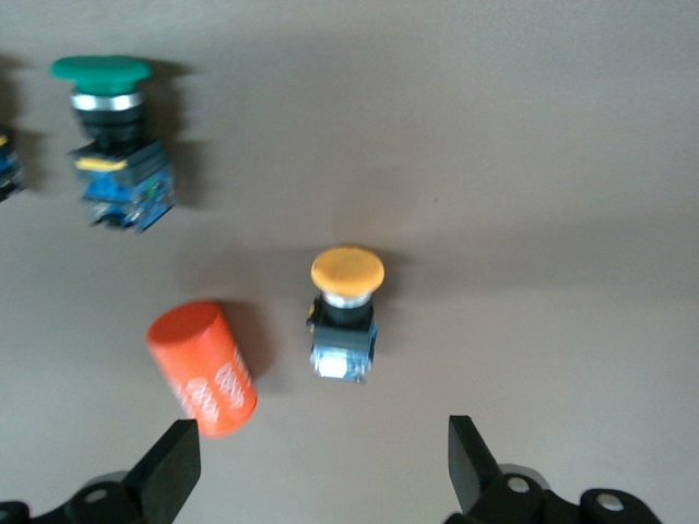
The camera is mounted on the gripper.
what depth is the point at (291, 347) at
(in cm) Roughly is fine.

approximately 29 cm

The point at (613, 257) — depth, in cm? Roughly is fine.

approximately 22 cm

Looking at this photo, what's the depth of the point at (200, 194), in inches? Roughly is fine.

approximately 9 in

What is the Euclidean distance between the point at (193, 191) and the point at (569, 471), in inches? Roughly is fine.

approximately 13 in

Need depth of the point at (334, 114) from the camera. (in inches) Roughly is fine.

approximately 8 in

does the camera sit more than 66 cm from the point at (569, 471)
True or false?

false

